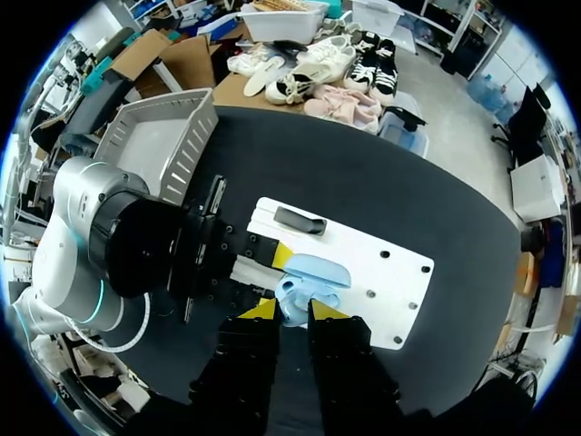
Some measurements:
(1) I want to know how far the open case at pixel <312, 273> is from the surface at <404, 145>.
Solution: 110.2cm.
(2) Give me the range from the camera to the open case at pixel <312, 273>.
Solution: 11.9cm.
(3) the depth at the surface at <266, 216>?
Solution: 27.5cm.
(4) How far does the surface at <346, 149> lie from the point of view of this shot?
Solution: 29.2cm.
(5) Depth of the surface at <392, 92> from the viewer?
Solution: 51.4cm.
